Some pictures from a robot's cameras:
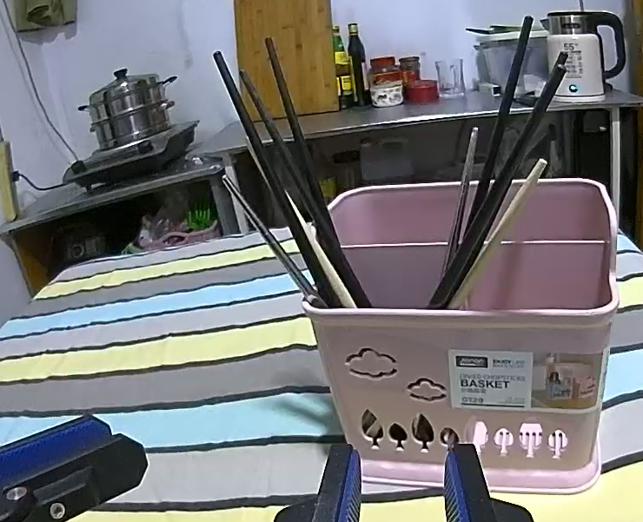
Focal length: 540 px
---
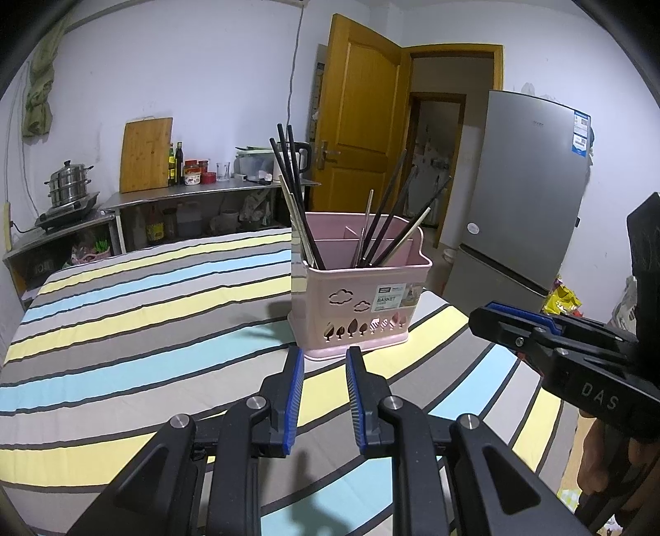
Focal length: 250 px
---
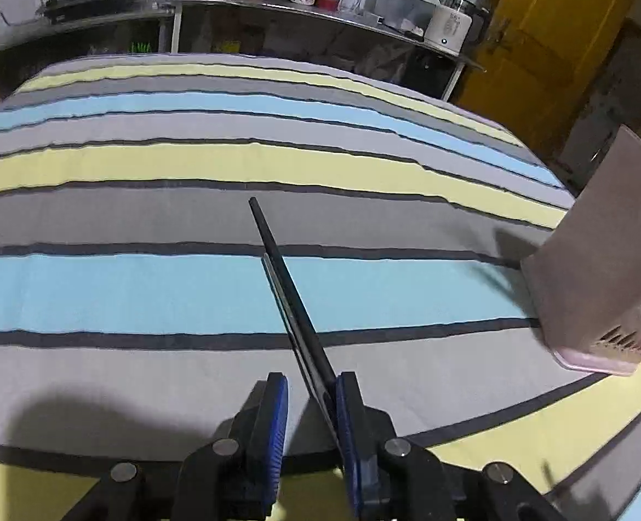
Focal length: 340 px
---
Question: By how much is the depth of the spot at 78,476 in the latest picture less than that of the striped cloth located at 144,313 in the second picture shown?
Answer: 21.6 cm

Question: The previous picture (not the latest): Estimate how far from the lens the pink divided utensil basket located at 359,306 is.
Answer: 26.1 cm

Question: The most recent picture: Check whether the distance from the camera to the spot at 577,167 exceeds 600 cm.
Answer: no

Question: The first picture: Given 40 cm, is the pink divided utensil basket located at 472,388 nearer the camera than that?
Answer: yes

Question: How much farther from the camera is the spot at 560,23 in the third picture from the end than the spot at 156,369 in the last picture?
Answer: 103.7 cm

